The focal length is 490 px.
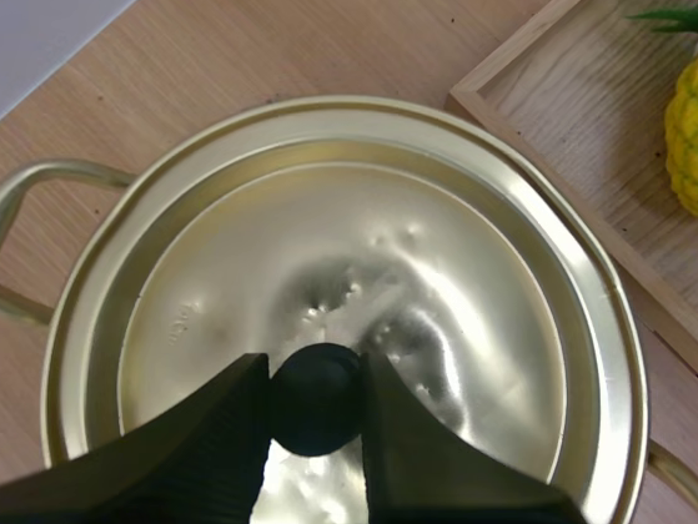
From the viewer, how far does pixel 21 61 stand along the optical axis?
0.767ft

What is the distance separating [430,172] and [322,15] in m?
0.131

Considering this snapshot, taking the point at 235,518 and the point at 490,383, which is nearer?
the point at 235,518

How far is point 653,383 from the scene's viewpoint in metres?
0.199

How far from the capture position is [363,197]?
0.479 ft

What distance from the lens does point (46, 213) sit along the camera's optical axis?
23.4 cm

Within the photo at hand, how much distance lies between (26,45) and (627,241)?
289 millimetres

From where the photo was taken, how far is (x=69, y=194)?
234mm

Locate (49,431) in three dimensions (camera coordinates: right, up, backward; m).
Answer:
(-0.089, -0.050, -0.147)

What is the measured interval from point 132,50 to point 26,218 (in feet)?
0.316

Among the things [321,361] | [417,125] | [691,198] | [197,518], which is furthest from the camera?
[691,198]

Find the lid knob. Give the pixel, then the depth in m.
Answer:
[316,397], 0.118 m

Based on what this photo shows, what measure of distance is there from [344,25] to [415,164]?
121 millimetres

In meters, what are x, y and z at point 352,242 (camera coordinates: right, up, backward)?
(0.001, 0.006, -0.141)

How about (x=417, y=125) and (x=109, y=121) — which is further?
(x=109, y=121)

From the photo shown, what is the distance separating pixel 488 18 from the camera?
0.222 meters

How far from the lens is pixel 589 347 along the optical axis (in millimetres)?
133

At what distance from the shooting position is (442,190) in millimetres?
144
